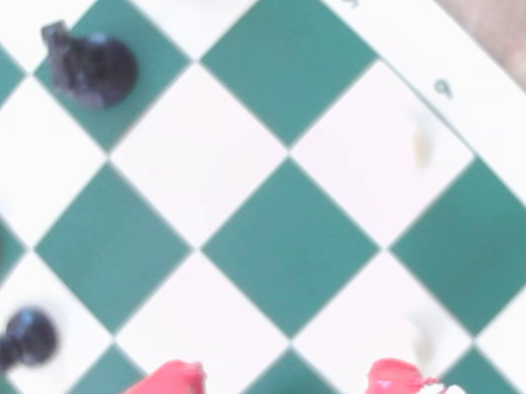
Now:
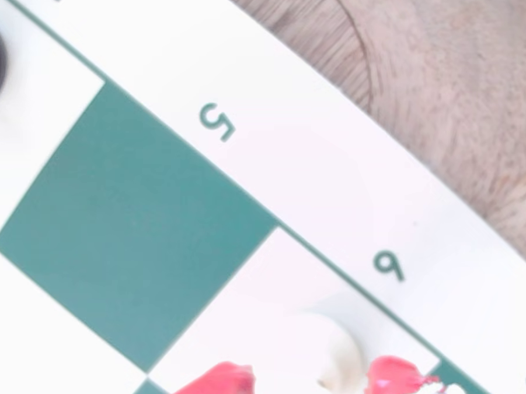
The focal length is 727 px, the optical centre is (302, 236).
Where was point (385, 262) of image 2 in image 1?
[440, 87]
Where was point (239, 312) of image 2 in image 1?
[351, 109]
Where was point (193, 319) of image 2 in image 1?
[322, 113]
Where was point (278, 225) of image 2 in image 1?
[379, 59]
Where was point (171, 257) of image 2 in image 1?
[314, 73]
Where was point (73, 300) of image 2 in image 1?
[245, 97]
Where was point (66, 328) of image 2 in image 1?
[237, 116]
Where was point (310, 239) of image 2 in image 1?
[397, 68]
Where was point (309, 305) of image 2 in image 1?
[395, 108]
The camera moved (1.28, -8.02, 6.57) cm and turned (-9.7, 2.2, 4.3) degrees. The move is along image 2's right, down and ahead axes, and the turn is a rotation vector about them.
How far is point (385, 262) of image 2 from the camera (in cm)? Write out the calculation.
Same point in image 1: (440, 87)
Lens distortion: too large to triangulate
Depth ≈ 11.8 cm
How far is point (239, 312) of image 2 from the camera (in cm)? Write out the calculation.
Same point in image 1: (351, 109)
Lens distortion: small
Without the rotation = (351, 109) rotated by (9.7, -2.2, -4.3) degrees = (310, -25)
Disparity in y = -25 − 312 = -337 px
Pixels from centre = -25 − 236 = -261 px
Depth = (focal length × move down − pixels from centre × move ahead) / disparity = (727 × (-8.02) − (-261) × 6.57) / (-337) = (-5830.54 − (-1714.77)) / (-337) = -4115.77 / (-337) = 12.2 cm
